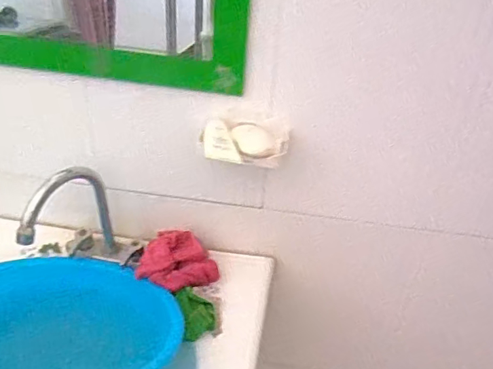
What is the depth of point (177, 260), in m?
0.80
